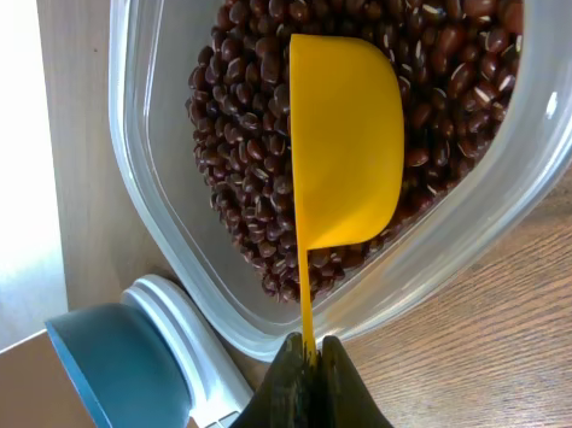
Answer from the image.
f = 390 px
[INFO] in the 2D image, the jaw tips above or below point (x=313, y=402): above
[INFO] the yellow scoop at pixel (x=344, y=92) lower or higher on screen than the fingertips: higher
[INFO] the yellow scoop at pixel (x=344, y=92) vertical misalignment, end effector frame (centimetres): up: 5.7
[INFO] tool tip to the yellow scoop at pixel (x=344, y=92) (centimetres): 6.5
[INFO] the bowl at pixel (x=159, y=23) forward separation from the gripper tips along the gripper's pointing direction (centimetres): 6.4
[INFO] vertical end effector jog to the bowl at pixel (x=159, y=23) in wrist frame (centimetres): up: 7.4
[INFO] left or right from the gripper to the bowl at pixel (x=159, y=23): left
